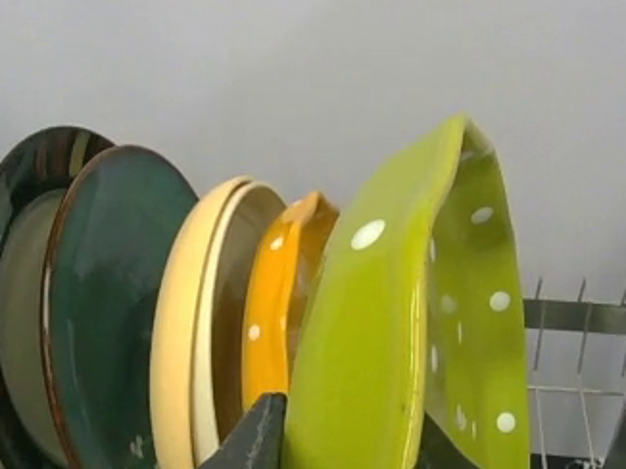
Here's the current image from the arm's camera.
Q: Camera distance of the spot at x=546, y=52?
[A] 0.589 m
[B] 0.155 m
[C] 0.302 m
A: A
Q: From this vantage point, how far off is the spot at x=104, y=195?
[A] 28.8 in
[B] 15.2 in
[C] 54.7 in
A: B
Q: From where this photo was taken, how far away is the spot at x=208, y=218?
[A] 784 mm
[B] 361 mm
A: B
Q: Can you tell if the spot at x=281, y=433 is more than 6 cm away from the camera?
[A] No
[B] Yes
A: B
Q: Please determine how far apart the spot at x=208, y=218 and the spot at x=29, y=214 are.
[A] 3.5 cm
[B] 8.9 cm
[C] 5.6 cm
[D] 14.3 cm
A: B
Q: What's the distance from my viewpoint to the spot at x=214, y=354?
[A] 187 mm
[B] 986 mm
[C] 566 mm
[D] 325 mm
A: D
